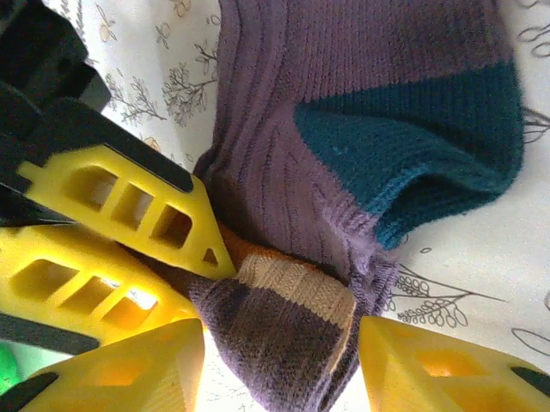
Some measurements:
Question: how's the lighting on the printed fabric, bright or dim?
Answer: The printed fabric is brightly lit, with some areas looking washed out.

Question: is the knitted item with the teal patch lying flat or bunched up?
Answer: It is bunched and creased rather than lying neatly flat.

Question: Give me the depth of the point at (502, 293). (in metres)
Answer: 0.082 meters

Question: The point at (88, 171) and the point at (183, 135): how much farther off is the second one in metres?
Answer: 0.060 meters

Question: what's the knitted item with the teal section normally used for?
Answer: It looks like a sock, which is worn on the foot to keep it warm and covered.

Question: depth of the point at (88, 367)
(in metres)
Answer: 0.066 meters

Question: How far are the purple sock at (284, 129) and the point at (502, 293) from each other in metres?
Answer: 0.071 meters

